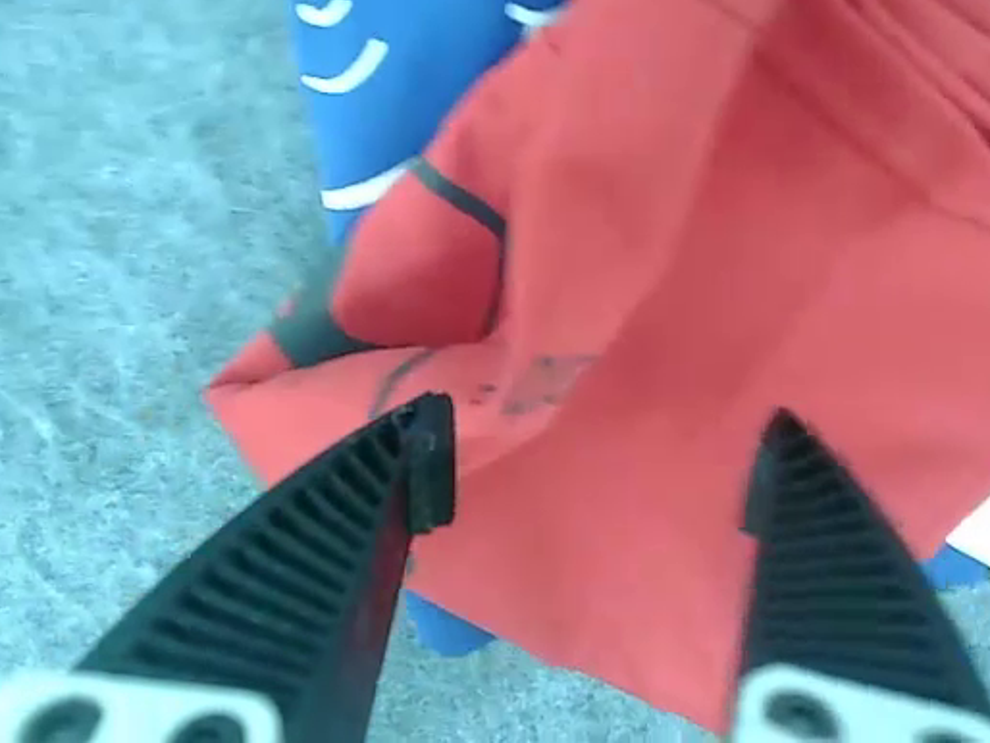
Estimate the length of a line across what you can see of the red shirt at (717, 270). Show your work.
Actual size: about 13.2 cm
Endpoints: (485, 77), (988, 495)
Size in pixels = sqrt((988 - 485)^2 + (495 - 77)^2) = 654 px
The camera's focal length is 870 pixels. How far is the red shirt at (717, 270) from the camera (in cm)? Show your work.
Distance from the camera = focal length * actual size / size in pixels = 870 * 13.2 / 654 = 17.6 cm
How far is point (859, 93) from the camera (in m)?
0.161
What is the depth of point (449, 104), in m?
0.178
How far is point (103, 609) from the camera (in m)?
0.251
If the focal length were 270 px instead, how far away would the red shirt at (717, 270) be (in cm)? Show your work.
Distance from the camera = focal length * actual size / size in pixels = 270 * 13.2 / 654 = 5.4 cm
